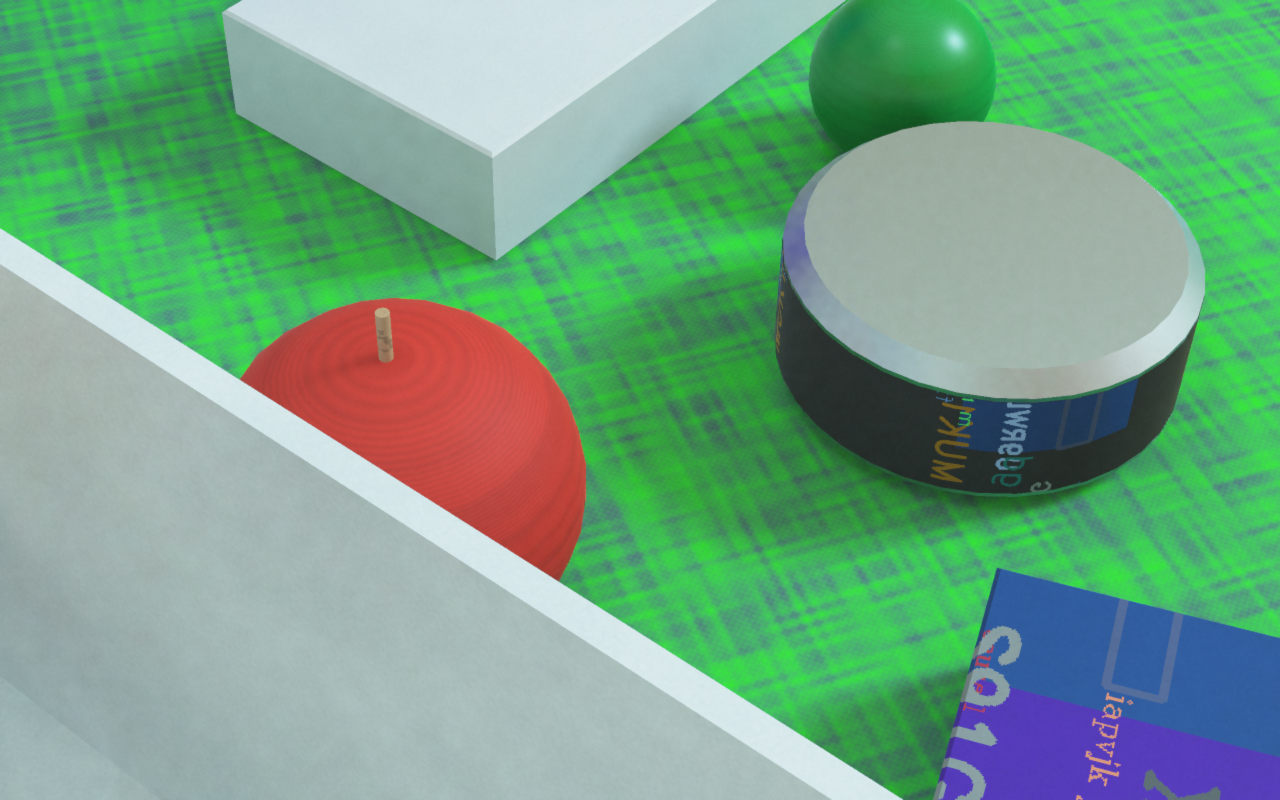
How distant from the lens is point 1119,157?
1.667ft

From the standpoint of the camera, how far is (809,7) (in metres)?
0.538

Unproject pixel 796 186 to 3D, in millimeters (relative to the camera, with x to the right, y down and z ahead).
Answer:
(36, -50, 498)

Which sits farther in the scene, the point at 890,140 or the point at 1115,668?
the point at 890,140

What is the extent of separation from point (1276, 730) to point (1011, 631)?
0.151 feet

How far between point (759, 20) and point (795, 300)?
0.390 feet

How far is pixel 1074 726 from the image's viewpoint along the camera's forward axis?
35.3 centimetres

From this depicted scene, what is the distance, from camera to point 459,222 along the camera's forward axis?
477 millimetres

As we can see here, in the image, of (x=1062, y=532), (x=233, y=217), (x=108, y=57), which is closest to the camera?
(x=1062, y=532)

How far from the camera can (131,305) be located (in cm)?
46.5

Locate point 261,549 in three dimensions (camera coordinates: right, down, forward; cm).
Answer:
(-5.1, 2.0, 28.8)

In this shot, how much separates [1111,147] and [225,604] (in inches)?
11.08

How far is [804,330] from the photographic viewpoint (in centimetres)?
42.5

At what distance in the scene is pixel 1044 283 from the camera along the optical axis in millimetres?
422

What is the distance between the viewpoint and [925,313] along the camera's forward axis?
41.5 centimetres

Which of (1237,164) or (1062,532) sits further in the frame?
(1237,164)

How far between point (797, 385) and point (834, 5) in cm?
14.9

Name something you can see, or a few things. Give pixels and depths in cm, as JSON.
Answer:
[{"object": "can", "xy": [986, 308], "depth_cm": 41.6}]
